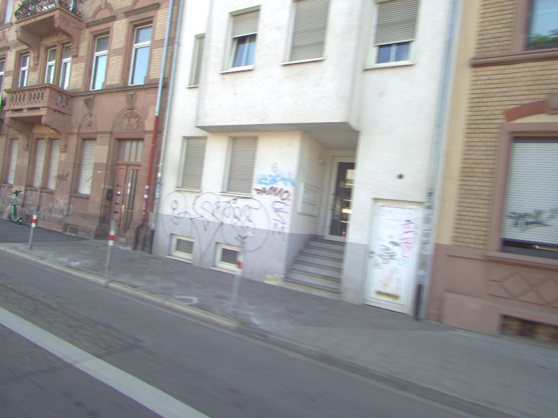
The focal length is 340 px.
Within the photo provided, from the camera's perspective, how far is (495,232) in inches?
238

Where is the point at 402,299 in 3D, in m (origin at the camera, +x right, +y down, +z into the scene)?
(2.38, 1.68, 6.75)

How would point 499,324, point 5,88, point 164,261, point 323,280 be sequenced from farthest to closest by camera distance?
point 5,88, point 164,261, point 323,280, point 499,324

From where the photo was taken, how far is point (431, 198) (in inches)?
252

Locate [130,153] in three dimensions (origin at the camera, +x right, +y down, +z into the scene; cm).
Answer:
(-487, -176, 1102)

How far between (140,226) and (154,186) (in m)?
1.19

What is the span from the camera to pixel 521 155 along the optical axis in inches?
242

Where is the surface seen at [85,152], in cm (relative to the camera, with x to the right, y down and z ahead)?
(-698, -197, 1210)

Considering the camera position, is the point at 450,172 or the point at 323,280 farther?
the point at 323,280

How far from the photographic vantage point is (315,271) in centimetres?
792

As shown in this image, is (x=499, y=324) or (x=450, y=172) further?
(x=450, y=172)

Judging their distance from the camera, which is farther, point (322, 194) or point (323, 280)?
point (322, 194)

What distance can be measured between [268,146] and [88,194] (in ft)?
24.5

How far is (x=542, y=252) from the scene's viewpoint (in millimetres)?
6097

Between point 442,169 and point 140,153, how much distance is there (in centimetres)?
863

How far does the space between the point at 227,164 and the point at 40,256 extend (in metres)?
4.83

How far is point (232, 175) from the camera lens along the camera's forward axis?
29.0ft

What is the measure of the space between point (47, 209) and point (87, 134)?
337 centimetres

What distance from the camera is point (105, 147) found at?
11152 millimetres

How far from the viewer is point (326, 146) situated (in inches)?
354

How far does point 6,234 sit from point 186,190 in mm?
5831

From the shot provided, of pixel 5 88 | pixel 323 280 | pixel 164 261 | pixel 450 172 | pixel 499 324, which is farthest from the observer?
pixel 5 88

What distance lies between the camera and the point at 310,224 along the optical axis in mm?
8800
